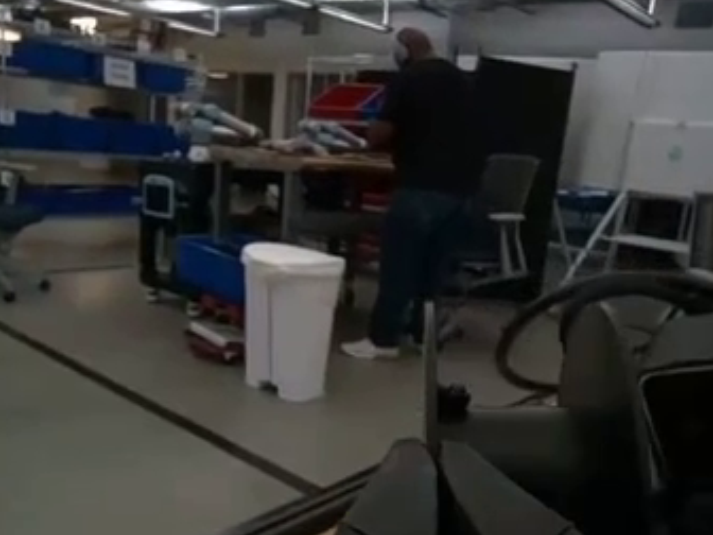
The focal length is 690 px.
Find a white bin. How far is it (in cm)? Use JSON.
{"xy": [291, 274], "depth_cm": 268.1}
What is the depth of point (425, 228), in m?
3.277
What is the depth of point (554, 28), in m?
4.960
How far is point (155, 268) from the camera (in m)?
3.909
